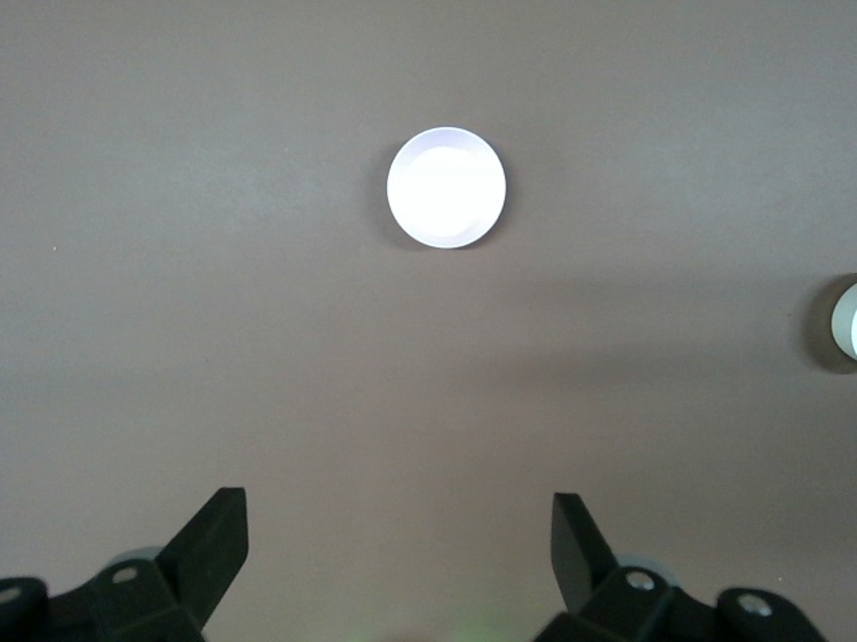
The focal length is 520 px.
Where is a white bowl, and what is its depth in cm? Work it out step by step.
Location: (447, 179)
Edges: (446, 127), (446, 248)
Size in the image = 248 − 127 = 121 px
True size ≈ 12.6 cm
Distance = focal length × true size ÷ size in the image = 520 × 12.6 ÷ 121 = 54.1 cm
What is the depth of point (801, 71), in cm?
54.6
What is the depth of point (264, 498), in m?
0.636
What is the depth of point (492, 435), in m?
0.620
